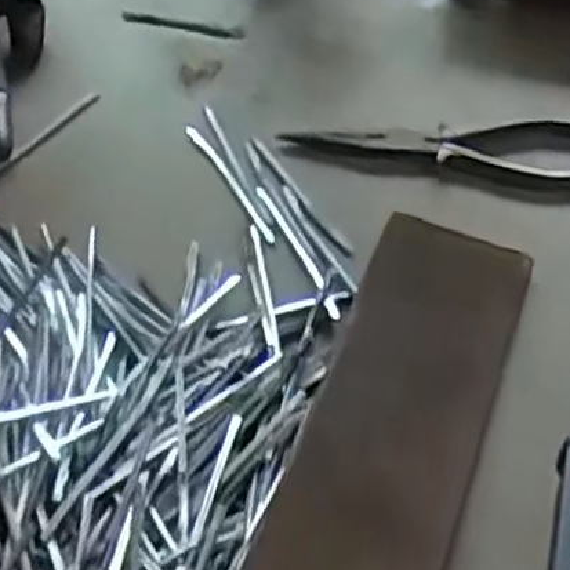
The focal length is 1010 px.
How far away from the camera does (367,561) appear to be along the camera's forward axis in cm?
47.0

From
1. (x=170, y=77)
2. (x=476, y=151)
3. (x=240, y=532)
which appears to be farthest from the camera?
(x=170, y=77)

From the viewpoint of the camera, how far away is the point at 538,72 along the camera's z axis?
0.683 m

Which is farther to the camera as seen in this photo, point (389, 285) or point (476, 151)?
point (476, 151)

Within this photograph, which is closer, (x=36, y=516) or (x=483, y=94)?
(x=36, y=516)

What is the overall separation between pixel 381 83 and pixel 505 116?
0.264 ft

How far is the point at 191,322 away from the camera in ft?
1.813

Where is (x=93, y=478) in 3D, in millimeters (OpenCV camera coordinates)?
(-91, 92, 498)

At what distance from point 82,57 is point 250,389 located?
28.9 centimetres

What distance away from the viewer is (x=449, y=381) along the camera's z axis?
518 mm

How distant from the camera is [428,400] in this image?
1.685 ft

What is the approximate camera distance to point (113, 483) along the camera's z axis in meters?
0.493

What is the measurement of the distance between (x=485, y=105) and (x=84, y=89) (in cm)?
26.3

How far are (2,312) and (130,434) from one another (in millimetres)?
112

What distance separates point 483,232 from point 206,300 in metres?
0.161

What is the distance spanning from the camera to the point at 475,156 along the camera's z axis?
60.1 centimetres

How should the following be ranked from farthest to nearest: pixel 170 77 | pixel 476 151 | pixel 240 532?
1. pixel 170 77
2. pixel 476 151
3. pixel 240 532

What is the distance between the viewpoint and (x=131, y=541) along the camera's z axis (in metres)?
0.460

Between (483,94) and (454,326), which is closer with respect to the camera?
(454,326)

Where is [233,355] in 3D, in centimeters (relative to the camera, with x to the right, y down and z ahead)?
(-2.6, 3.6, 52.6)

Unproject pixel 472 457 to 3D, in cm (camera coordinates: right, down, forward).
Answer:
(9.3, 8.5, 50.8)

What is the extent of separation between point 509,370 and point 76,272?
0.248m

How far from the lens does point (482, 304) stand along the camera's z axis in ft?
1.764
